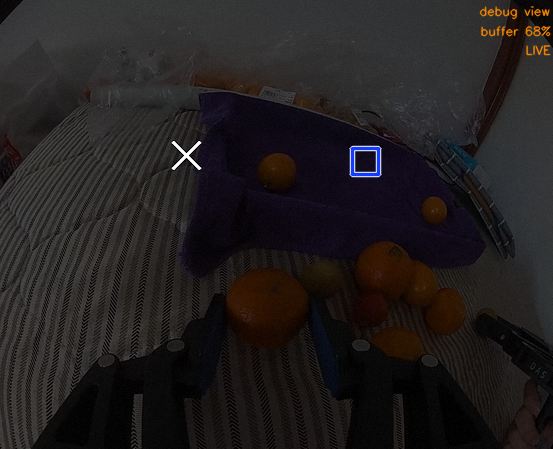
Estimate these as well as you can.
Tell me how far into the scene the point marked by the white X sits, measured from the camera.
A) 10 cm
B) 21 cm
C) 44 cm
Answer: B
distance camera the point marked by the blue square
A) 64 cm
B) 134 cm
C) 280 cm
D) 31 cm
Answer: D
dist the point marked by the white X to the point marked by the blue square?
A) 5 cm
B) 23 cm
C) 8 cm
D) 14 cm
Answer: B
